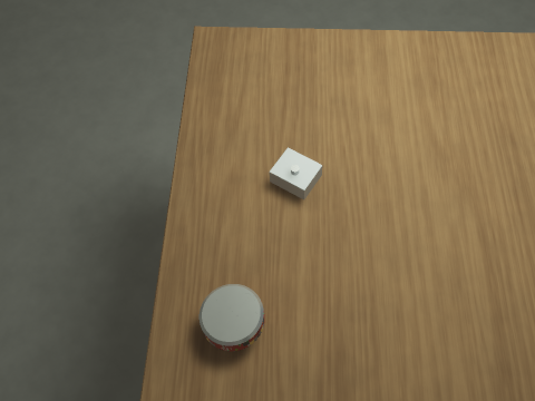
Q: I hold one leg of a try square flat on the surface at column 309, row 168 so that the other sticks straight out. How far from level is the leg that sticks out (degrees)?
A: 90 deg
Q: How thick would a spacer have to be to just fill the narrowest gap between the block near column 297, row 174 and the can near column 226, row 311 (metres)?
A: 0.173 metres
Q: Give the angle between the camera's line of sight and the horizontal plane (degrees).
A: 60 deg
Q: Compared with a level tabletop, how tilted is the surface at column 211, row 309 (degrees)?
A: 0 deg
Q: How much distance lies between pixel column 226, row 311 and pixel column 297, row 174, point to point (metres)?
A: 0.236 metres
